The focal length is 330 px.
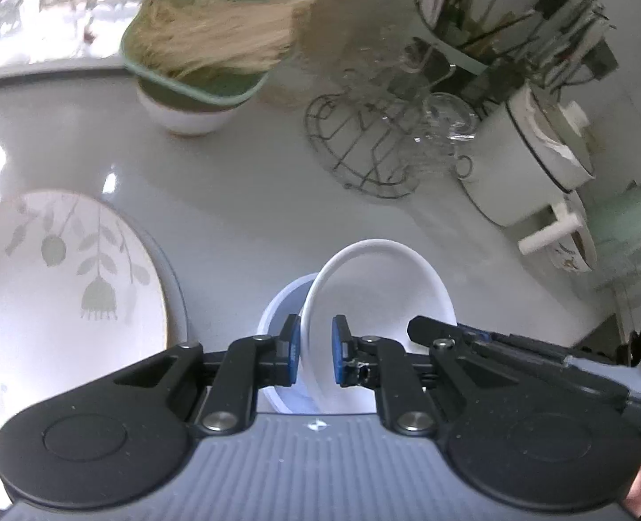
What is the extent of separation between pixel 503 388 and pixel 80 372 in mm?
243

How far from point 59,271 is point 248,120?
0.244m

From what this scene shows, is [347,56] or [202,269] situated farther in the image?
[347,56]

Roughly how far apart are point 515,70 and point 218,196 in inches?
20.83

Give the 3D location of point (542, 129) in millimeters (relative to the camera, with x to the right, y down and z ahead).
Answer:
(282, -162, 328)

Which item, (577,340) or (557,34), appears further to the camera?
(577,340)

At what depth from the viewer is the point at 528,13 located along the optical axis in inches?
14.21

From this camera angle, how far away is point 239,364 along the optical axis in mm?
87

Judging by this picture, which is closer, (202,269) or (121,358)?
(121,358)

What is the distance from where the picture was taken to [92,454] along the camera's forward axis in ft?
0.138

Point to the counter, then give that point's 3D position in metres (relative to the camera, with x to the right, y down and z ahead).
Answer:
(240, 189), at (-0.074, -0.065, 0.298)

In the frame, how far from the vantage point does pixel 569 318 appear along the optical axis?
0.500 metres

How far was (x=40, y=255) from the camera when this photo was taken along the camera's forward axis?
176 mm

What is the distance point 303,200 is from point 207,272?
12.1cm

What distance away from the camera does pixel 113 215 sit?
0.189 meters

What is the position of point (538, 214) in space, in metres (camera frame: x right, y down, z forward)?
(0.445, -0.089, 0.570)

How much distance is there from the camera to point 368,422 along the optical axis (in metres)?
0.062

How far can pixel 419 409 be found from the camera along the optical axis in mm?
65
